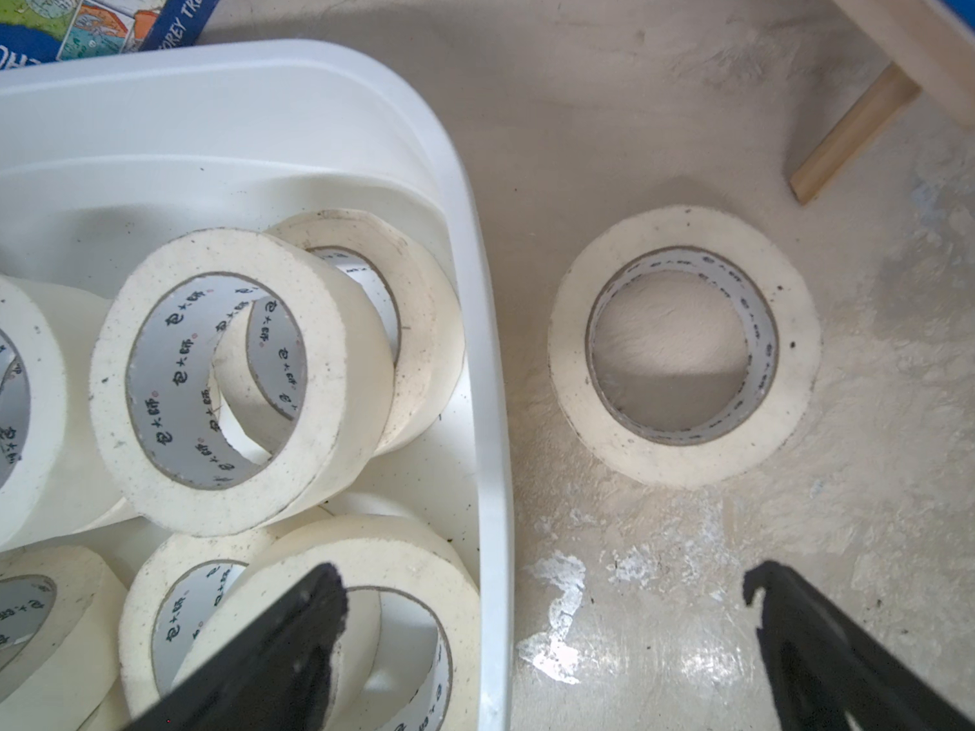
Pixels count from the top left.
Q1. Moving forward 5 centimeters along where it's aimed, does the hand stay short of the cream masking-tape roll seen at (53, 596)?
(a) No (b) Yes
A1. (b) Yes

Q2. Determine the vertical component, in the gripper camera image, of the cream masking-tape roll seen at (53, 596)'s offset from the gripper's pointing line.
(a) down: 11.1 centimeters (b) up: 11.1 centimeters
A2. (a) down: 11.1 centimeters

Q3. Report the horizontal and vertical correction that brings the gripper in line with the art tape roll seen at (685, 239).
(a) right: 5.7 centimeters and down: 4.2 centimeters (b) right: 5.7 centimeters and up: 4.2 centimeters (c) left: 5.7 centimeters and down: 4.2 centimeters (d) left: 5.7 centimeters and up: 4.2 centimeters
A3. (b) right: 5.7 centimeters and up: 4.2 centimeters

Q4. In gripper-forward terms, how far away is the book from the tips?
(a) 197.3 centimeters (b) 98.6 centimeters (c) 49.3 centimeters (d) 24.6 centimeters
A4. (d) 24.6 centimeters

Q5. How far should I advance the hand so its fingertips are level with the art tape roll seen at (685, 239)?
(a) 6.9 centimeters (b) 12.9 centimeters
A5. (b) 12.9 centimeters

